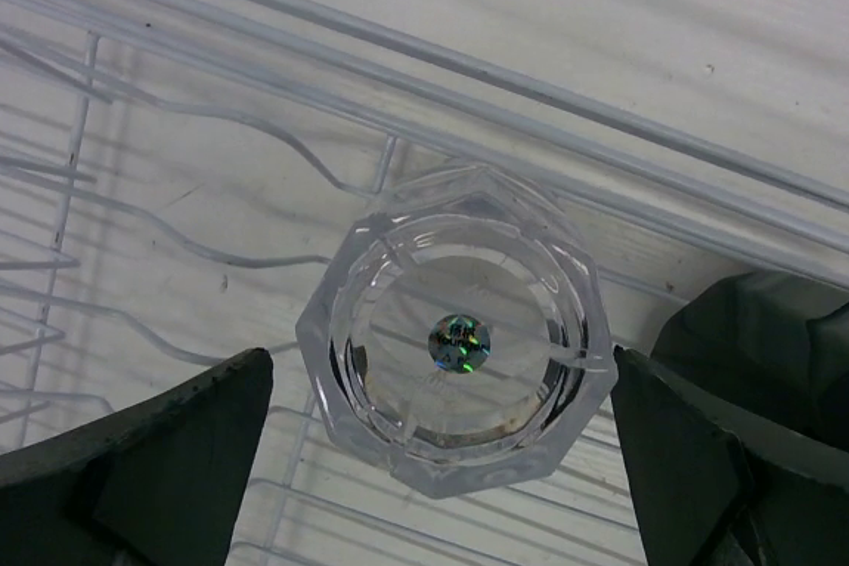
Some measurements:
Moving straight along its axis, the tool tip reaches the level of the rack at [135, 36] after 5.3 inches.
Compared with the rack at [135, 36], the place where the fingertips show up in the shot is lower.
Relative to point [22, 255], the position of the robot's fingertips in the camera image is lower.
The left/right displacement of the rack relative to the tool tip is 4.5 inches to the left.
